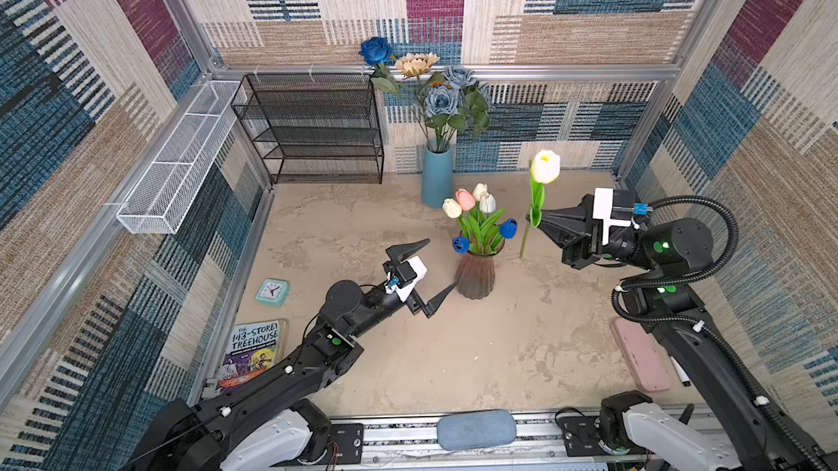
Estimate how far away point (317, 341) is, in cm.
60.1
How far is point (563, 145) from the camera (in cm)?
121.5
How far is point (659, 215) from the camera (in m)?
1.094
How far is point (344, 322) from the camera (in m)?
0.572
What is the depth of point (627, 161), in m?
1.242
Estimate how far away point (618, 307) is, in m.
0.539
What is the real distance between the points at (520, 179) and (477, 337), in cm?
57.3
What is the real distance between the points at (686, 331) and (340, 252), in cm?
82.2
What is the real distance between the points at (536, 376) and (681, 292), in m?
0.422
